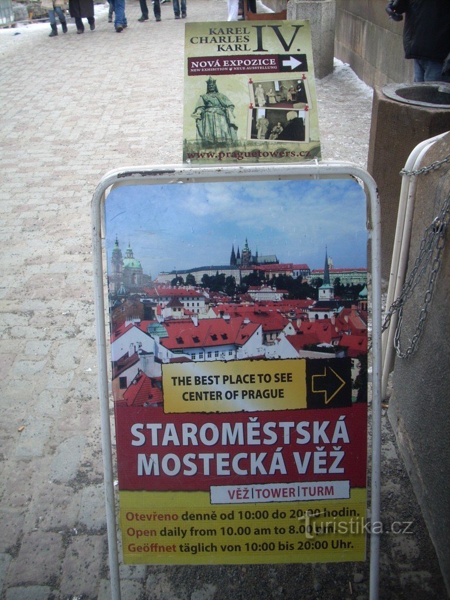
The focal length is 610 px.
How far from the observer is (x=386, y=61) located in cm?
871

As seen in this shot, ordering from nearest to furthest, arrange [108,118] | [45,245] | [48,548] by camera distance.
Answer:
[48,548]
[45,245]
[108,118]

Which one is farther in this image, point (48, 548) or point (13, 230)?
point (13, 230)

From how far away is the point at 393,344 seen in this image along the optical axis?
117 inches

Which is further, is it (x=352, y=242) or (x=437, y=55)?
(x=437, y=55)

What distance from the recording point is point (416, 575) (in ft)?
7.98

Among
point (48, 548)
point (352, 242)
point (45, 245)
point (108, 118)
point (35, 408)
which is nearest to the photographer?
point (352, 242)

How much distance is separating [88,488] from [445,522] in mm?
1615

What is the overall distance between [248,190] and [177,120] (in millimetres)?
7320

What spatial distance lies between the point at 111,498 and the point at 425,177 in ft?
6.19

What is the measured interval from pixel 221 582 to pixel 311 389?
3.12ft

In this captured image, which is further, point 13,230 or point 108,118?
point 108,118

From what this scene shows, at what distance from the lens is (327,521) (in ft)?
7.26

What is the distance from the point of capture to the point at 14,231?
5.70 metres

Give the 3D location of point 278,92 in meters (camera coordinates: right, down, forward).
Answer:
(0.20, -0.79, 2.30)

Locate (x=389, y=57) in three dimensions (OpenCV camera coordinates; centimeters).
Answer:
(232, -342, 856)

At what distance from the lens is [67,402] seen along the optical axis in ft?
11.5

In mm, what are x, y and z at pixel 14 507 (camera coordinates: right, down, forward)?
(-974, 961, 2816)

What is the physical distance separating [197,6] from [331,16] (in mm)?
13631

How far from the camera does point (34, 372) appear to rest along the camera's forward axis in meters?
3.78

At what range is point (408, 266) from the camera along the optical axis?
2809 millimetres

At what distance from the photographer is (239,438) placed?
2201 millimetres

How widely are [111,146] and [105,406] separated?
250 inches
